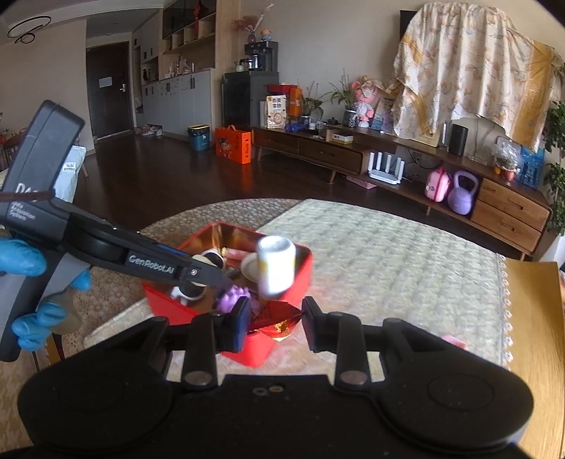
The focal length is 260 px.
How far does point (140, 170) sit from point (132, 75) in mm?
3225

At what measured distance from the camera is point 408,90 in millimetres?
1363

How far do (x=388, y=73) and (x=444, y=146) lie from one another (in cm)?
66.8

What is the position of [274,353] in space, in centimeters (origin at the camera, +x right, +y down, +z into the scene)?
(-0.4, 13.7, 30.2)

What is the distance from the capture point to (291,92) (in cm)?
212.9

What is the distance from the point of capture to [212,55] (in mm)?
2538

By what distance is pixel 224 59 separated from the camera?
2.37 m

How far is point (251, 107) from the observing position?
222.7 centimetres

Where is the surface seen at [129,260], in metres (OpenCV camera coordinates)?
(-0.079, 0.010, 0.125)

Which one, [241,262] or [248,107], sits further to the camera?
[248,107]

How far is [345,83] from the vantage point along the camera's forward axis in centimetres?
181.6

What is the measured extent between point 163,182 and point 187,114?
4.901 feet

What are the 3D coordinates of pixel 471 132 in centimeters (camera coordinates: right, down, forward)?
(131.6, -73.6, 131.2)

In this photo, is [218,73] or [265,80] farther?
[218,73]

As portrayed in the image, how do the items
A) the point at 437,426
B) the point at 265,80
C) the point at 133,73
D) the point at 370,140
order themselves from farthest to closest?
the point at 133,73 → the point at 265,80 → the point at 370,140 → the point at 437,426

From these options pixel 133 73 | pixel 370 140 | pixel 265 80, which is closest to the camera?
pixel 370 140

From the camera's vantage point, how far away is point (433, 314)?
346 mm

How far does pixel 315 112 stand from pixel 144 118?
3.61 metres

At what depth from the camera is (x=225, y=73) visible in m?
2.25

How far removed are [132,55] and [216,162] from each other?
3780 millimetres

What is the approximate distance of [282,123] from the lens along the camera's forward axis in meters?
2.25

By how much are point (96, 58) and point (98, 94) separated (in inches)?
30.50
